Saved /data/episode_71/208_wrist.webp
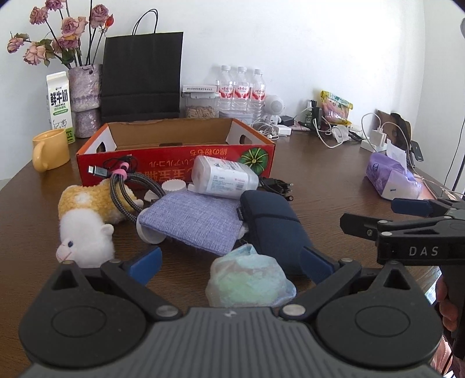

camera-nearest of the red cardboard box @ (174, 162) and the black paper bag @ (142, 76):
The red cardboard box
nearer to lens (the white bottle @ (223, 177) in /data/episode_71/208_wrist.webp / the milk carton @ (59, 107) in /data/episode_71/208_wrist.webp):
The white bottle
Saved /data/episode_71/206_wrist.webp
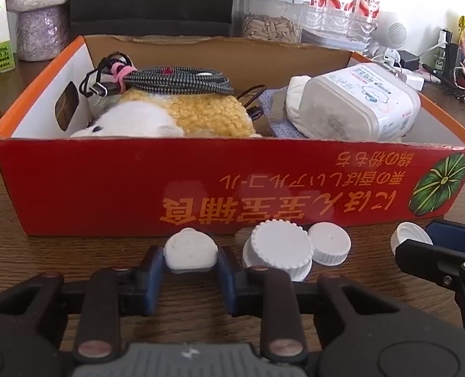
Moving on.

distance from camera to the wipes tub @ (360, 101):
19.4 cm
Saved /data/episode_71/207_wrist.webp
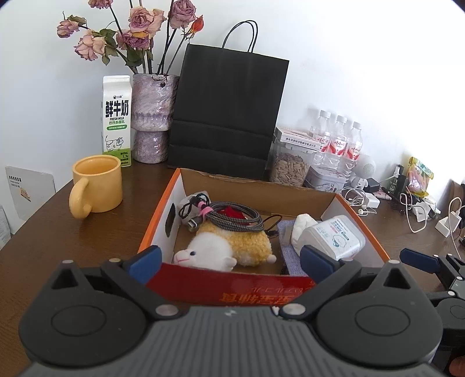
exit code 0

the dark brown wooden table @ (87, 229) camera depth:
29.3 cm
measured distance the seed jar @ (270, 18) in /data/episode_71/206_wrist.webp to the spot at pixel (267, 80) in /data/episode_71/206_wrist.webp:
17.7 cm
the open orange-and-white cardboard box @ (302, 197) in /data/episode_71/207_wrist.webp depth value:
41.8 cm
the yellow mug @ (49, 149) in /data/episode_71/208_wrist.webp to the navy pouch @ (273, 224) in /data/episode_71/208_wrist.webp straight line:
47.9 cm
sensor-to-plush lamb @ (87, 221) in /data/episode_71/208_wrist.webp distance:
17.9 cm
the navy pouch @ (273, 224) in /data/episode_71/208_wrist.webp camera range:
22.9 cm
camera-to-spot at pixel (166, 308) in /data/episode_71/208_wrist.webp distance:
6.0 cm
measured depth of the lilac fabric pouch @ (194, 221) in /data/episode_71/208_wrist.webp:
21.5 cm
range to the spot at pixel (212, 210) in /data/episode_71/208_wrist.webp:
24.9 cm
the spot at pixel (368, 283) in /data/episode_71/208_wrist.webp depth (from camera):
7.7 cm
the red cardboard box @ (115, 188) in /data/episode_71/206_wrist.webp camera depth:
15.5 cm
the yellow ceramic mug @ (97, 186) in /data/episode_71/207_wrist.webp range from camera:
30.9 cm
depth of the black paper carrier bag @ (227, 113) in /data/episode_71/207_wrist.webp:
49.7 cm
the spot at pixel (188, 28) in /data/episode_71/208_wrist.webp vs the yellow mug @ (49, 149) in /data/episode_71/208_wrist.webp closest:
The yellow mug @ (49, 149) in /data/episode_71/208_wrist.webp
